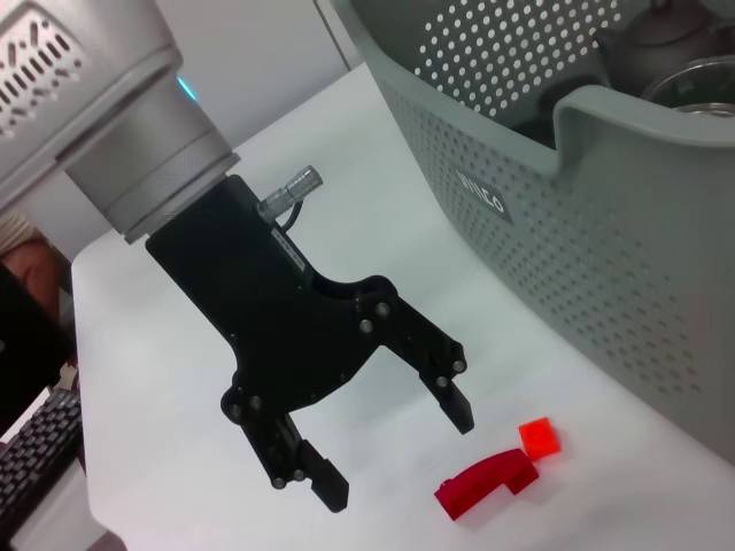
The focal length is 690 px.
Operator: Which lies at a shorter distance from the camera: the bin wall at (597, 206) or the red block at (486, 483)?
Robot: the bin wall
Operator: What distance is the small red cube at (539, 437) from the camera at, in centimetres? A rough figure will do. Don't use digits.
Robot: thirty-four centimetres
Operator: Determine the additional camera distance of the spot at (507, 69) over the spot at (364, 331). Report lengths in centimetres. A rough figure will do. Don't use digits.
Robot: twenty-two centimetres
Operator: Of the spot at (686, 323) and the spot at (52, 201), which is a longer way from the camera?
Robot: the spot at (52, 201)
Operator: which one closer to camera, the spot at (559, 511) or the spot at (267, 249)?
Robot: the spot at (267, 249)
